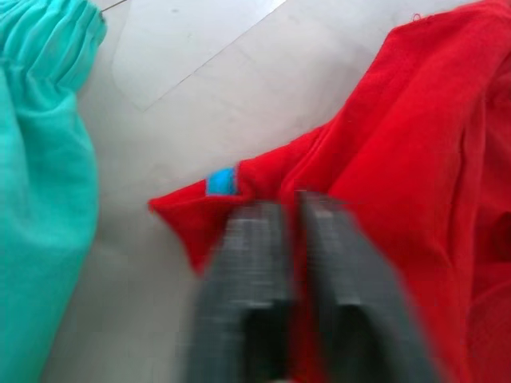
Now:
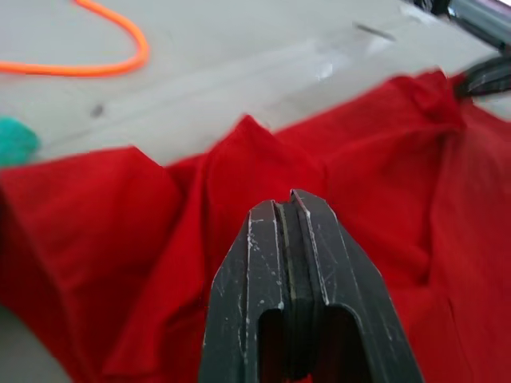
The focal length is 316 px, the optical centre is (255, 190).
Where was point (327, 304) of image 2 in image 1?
on the gripper
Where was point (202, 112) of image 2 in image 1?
out of view
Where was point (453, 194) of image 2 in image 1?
out of view
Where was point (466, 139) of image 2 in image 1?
out of view
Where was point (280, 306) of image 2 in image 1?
on the gripper
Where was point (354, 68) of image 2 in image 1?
out of view
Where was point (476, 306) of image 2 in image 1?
out of view
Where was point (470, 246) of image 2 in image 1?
out of view
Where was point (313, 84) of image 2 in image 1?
out of view
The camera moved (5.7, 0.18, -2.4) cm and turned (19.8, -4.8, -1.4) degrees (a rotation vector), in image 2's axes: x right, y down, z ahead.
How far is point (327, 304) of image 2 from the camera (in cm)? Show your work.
In image 1: it moves with the camera, so can't triangulate
Estimated depth ≈ 5.5 cm
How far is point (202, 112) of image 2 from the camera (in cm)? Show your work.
In image 1: out of view, so can't triangulate
Estimated depth ≈ 20.8 cm
